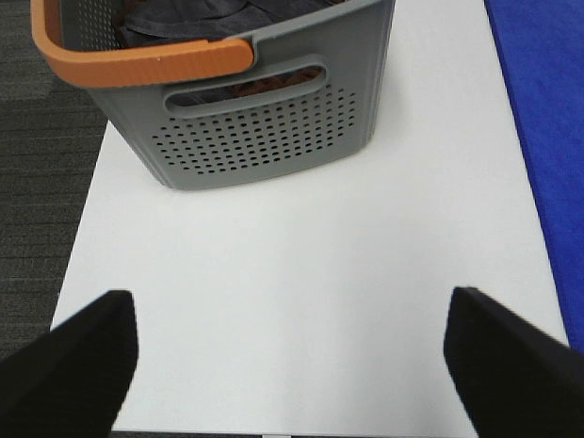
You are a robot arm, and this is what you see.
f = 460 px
From where this photo was taken, how far away is the spot at pixel (450, 421)? Round it. 35cm
From where this photo was taken, how far away is the spot at pixel (267, 331)? Round it. 40cm
From where this photo was taken, how far away is the spot at pixel (473, 22)? Round it. 53cm
From where this photo was taken, how far away is the spot at pixel (62, 96)? Round it. 144cm
From where this photo was taken, how far away is the spot at pixel (295, 298)? Round it. 41cm
